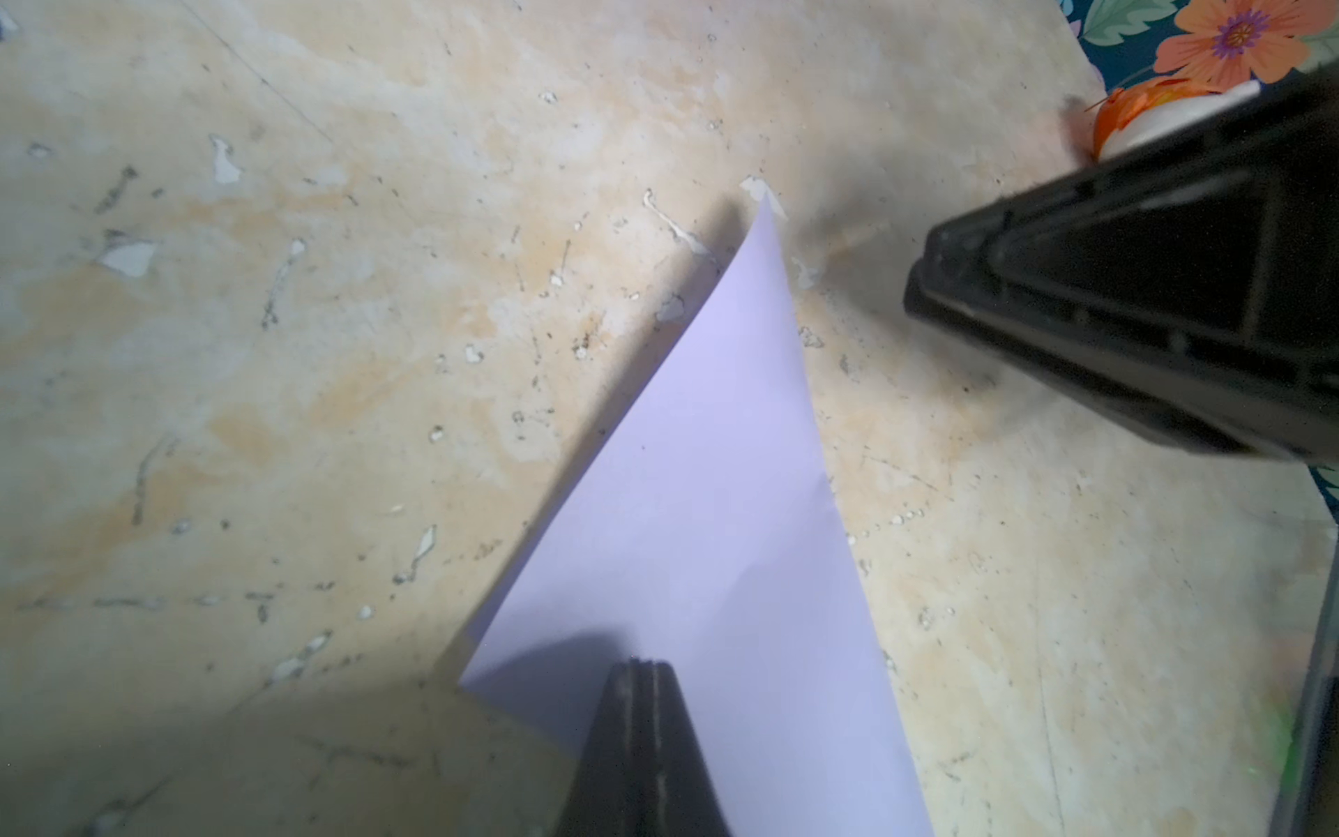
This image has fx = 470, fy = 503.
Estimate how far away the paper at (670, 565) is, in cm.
11.5
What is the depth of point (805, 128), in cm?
18.4
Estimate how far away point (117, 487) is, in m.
0.076
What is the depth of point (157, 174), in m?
0.090
